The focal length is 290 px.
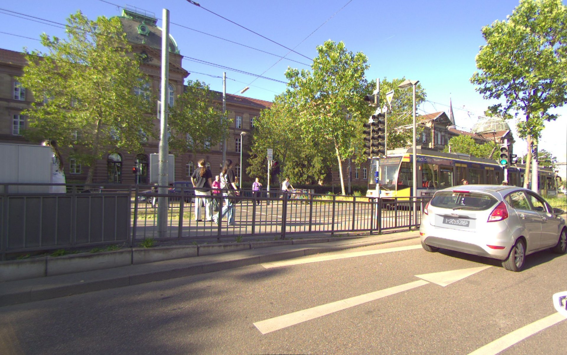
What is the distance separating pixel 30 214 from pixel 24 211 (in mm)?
78

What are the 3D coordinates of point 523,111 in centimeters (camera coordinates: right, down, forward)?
(1361, -376, 1665)

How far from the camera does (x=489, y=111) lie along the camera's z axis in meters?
18.4

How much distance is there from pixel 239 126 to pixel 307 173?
59.9 feet

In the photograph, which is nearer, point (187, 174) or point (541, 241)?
point (541, 241)

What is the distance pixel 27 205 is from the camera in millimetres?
3812

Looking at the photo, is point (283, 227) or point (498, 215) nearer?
point (498, 215)

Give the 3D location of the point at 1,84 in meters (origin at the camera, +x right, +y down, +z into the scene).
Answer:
(-36.95, -11.86, 37.86)

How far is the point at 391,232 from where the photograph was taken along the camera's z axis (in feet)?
25.8

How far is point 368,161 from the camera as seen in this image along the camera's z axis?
53.2 ft

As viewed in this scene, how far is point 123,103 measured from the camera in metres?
22.3

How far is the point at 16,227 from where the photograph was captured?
146 inches

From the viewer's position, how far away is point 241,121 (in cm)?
5717

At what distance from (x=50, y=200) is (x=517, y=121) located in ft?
70.5

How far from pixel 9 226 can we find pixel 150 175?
6.24 ft

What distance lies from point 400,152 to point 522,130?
841 centimetres

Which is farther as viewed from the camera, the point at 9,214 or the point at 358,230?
the point at 358,230

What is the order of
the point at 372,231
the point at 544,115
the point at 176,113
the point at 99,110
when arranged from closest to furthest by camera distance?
the point at 372,231 → the point at 544,115 → the point at 99,110 → the point at 176,113

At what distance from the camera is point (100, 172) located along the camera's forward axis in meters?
40.5

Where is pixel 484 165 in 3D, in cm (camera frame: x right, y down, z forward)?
(1409, -95, 2060)

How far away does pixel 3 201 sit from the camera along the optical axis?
3672 mm

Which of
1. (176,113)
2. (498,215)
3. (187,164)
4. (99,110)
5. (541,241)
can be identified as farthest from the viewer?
(187,164)

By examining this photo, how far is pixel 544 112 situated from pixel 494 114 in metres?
2.62
